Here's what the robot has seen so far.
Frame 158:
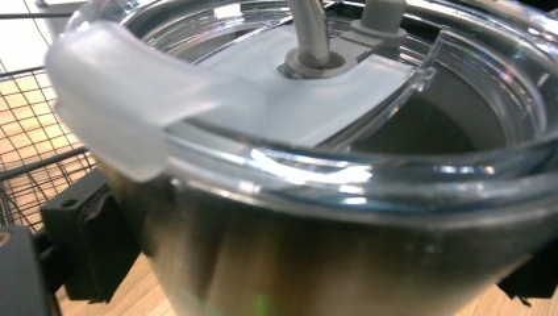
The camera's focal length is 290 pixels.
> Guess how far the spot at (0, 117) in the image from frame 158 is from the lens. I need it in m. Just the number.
0.392
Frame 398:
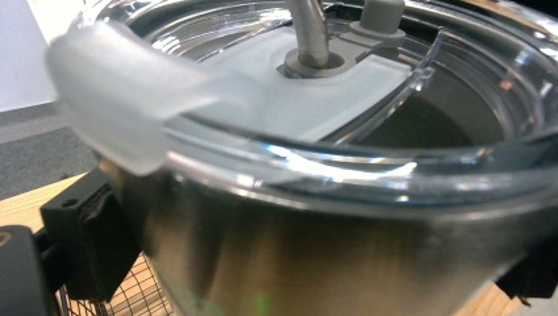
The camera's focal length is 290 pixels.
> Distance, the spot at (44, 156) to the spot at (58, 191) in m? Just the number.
1.190
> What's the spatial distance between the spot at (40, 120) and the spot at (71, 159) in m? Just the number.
0.391
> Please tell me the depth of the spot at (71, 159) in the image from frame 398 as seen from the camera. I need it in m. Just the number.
1.244
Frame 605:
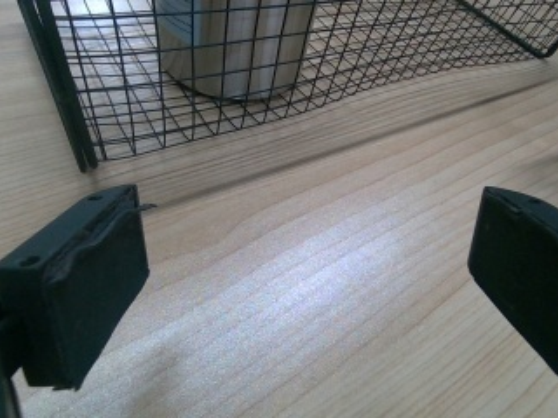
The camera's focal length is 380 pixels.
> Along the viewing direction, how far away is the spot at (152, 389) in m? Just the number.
0.122
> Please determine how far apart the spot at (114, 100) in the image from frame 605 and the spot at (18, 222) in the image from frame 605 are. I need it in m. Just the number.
0.082
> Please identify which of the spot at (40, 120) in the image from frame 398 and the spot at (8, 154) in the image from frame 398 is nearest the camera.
spot at (8, 154) in the image from frame 398
